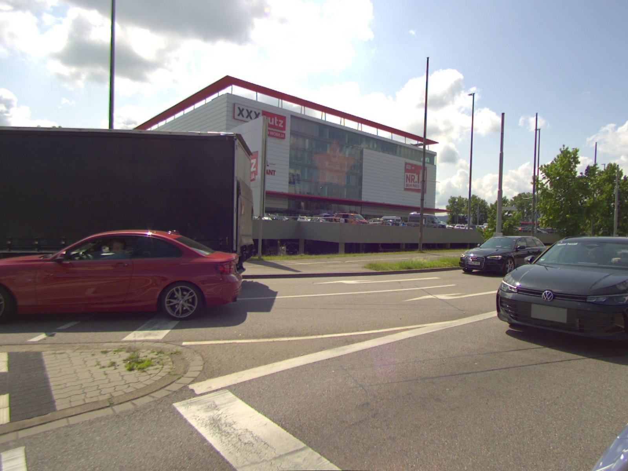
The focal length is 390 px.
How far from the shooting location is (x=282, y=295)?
356 inches

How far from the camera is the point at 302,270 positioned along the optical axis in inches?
526

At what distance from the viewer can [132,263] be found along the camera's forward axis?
6244mm

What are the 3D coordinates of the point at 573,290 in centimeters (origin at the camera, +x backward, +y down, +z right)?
(-500, 69, 341)

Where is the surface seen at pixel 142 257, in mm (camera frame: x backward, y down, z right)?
(-6475, 344, -2803)

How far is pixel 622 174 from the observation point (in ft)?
160

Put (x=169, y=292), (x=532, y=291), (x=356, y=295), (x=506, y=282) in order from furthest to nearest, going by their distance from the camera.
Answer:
(x=356, y=295) > (x=169, y=292) > (x=506, y=282) > (x=532, y=291)

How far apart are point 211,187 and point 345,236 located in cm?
1696

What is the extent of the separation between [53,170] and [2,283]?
14.3 ft

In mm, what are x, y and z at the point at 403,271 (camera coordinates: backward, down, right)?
(-14692, 1323, 3404)

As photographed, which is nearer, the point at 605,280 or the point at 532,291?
the point at 605,280

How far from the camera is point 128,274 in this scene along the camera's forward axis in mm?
6259

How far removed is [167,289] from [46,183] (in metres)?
5.40

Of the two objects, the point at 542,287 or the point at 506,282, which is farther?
the point at 506,282

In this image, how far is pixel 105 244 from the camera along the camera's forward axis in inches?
297

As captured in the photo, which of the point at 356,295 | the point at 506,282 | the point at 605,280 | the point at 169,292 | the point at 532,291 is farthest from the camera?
the point at 356,295

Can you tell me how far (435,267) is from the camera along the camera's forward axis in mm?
15871

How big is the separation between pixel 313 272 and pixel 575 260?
7.65 m

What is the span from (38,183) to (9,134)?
129 cm

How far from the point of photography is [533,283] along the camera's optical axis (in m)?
5.41

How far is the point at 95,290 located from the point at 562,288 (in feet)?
22.2

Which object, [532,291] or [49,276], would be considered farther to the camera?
[49,276]

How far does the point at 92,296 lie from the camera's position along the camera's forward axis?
6.17m
